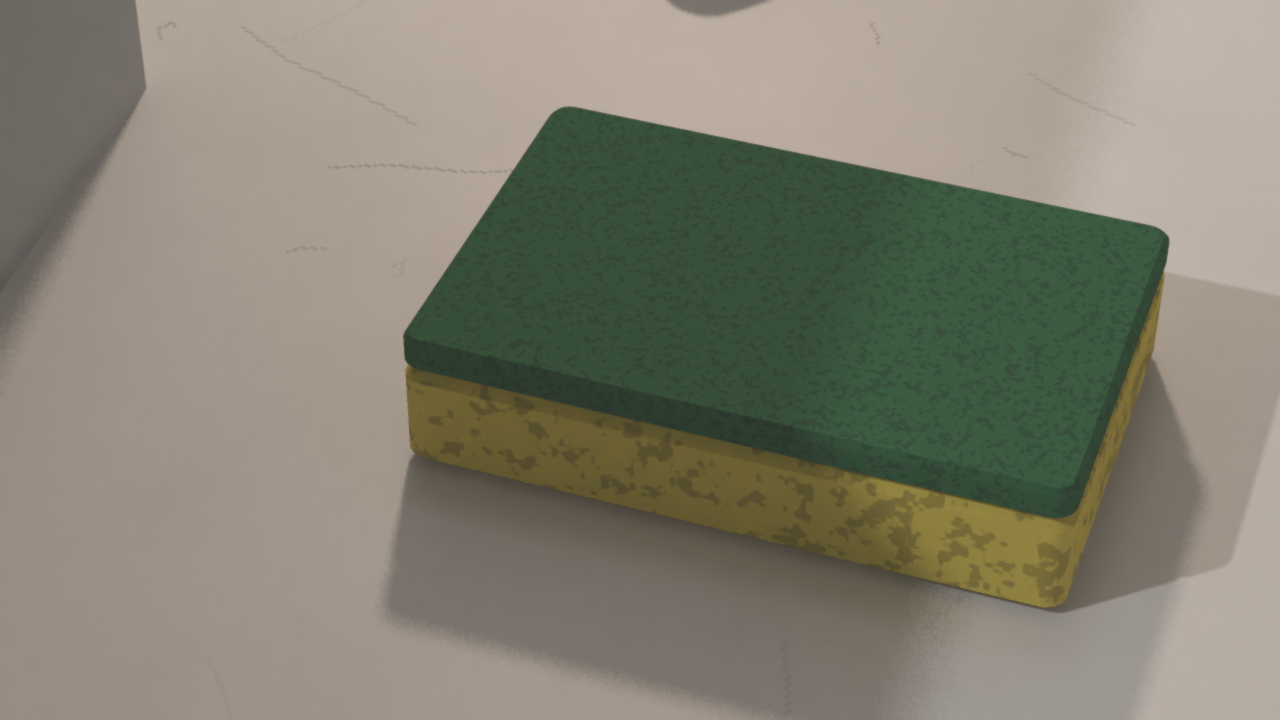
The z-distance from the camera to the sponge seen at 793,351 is 0.449 m.
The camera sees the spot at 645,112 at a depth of 0.543 m.
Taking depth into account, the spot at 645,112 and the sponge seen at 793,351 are 0.107 m apart.
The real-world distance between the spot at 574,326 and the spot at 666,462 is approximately 0.026 m.
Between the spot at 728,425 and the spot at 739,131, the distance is 0.113 m.
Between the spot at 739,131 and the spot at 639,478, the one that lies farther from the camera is the spot at 739,131.
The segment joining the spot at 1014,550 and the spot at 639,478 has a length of 0.059 m.
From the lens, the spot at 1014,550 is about 0.433 m away.
